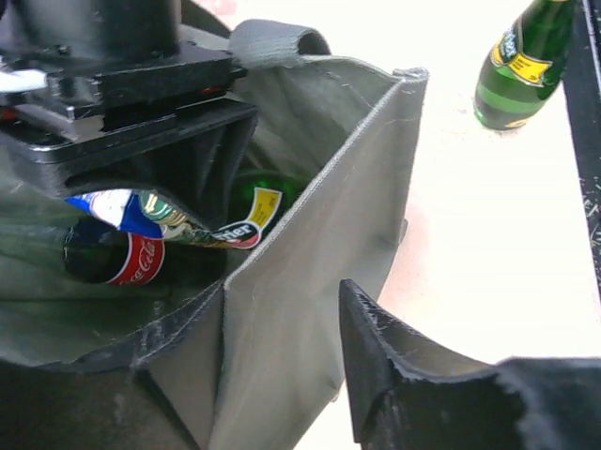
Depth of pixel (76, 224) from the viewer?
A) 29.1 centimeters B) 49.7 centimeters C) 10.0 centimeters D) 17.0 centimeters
A
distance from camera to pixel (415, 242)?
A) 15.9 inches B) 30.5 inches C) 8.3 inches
A
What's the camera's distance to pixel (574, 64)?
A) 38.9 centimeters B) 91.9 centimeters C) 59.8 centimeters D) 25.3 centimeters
A
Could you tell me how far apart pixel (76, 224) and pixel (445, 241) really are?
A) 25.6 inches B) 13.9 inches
B
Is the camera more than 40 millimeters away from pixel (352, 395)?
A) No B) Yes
B
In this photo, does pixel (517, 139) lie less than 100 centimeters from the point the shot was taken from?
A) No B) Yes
B
